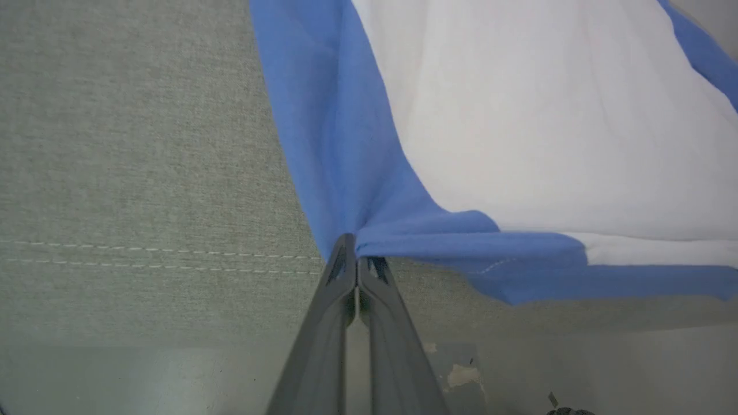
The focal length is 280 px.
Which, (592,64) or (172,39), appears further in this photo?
(592,64)

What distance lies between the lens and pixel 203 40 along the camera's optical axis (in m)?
0.14

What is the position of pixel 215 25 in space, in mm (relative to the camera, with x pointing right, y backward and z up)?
(-79, -144, 91)

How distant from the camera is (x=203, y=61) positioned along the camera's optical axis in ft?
0.44

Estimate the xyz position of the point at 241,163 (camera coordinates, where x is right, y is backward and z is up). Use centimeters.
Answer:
(-5.1, -11.5, 1.5)

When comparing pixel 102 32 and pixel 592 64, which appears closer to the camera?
pixel 102 32

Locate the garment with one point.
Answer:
(345, 150)

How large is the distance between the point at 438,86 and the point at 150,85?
0.14m

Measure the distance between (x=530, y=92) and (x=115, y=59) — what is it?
21.8cm

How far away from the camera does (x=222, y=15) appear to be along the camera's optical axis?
0.485ft

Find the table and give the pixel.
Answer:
(115, 144)

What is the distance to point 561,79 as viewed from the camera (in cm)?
18.7

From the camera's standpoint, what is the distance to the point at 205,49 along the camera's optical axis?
0.449ft

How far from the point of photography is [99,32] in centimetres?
11.4

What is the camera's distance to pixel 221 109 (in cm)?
12.7

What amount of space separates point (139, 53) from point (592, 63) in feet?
0.90

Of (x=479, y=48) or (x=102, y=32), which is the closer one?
(x=102, y=32)

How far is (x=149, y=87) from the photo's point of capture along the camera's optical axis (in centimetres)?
11.2

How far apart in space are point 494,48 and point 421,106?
0.07 metres
